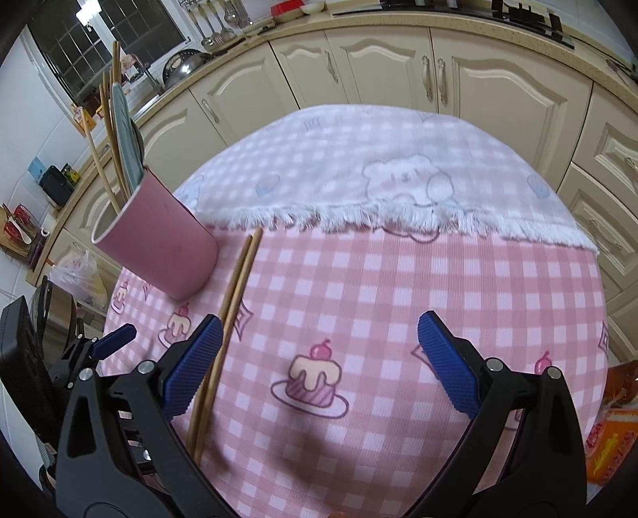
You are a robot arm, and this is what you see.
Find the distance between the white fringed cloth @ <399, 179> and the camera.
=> Depth: 0.202 meters.
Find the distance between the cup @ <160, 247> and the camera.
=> Depth: 0.171 meters.
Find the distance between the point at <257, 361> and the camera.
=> Depth: 0.163 meters.
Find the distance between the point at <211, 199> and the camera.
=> Depth: 0.285 meters.
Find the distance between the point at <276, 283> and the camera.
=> Depth: 0.193 meters.
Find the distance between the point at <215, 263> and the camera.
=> Depth: 0.227 meters.
